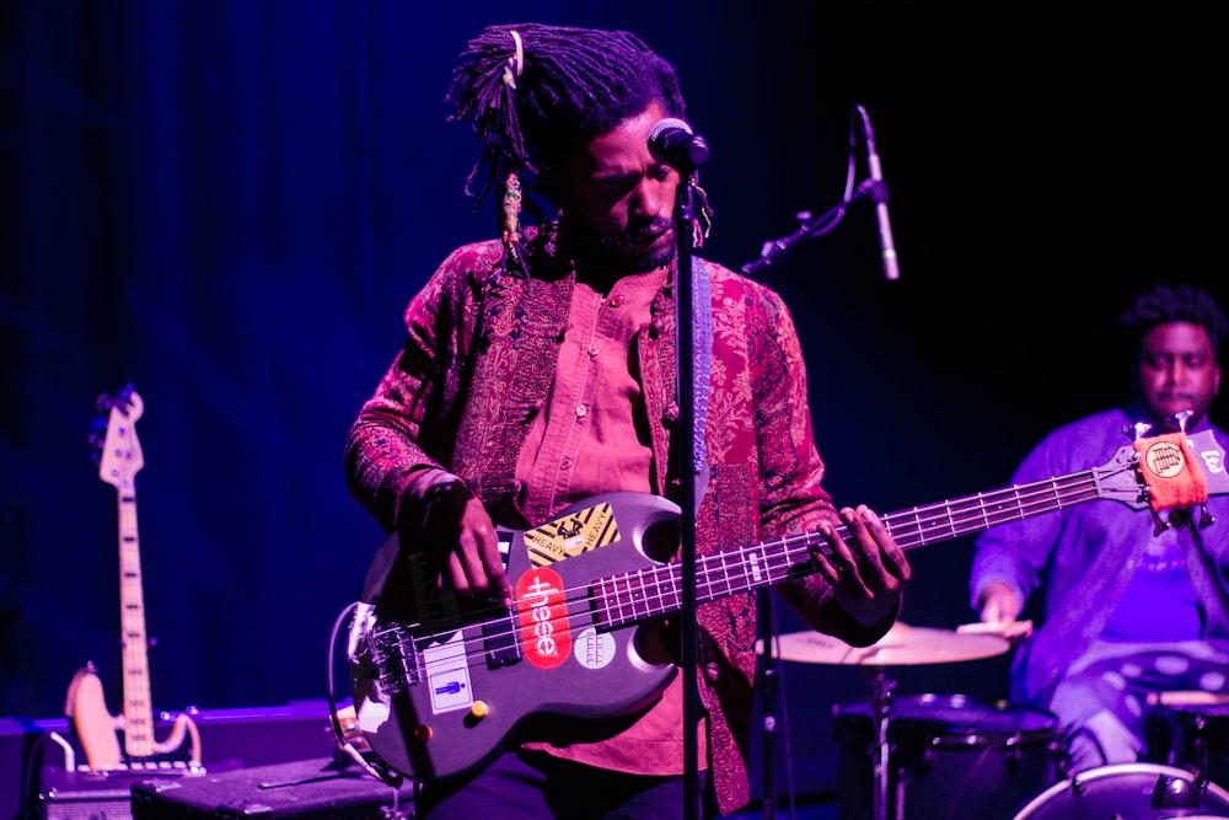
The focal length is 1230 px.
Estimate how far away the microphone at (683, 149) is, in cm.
195.7
